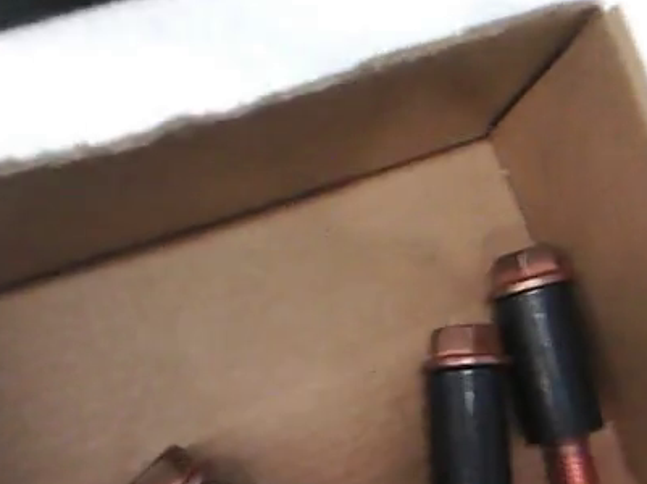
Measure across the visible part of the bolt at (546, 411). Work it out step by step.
Actual span ~ 1.8 cm
Opposite edges: (519, 417), (597, 401)
Apparent span = sqrt((597 - 519)**2 + (417 - 401)**2) = 80 px
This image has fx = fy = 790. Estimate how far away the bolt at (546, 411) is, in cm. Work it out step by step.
Distance from the camera = focal length * actual span / apparent span = 790 * 1.8 / 80 = 17.8 cm
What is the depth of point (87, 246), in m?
0.170
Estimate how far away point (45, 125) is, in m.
0.184
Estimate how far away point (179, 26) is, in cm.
19.6
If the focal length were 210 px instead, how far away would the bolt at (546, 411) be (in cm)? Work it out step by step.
Distance from the camera = focal length * actual span / apparent span = 210 * 1.8 / 80 = 4.7 cm
